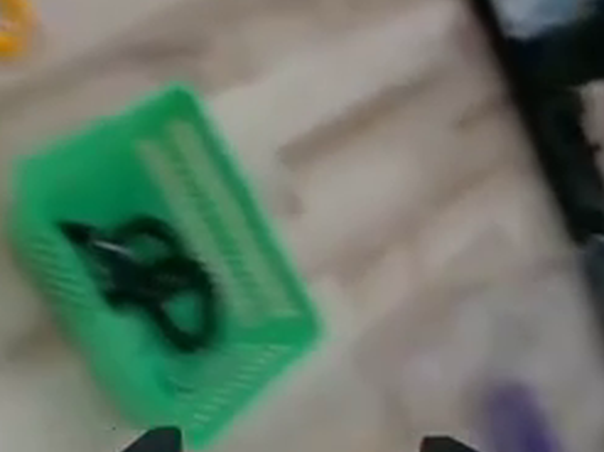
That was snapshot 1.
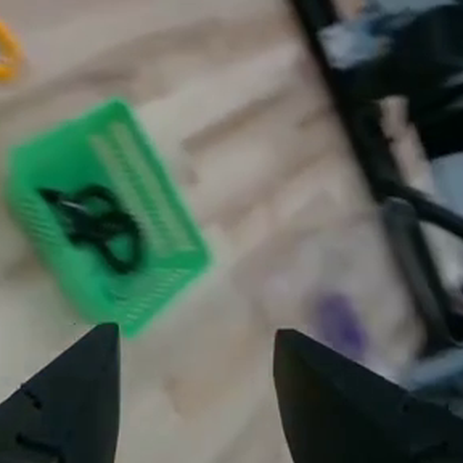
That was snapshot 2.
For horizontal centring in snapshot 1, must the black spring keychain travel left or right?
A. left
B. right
B
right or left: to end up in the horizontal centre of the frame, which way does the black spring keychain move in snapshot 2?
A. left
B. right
B
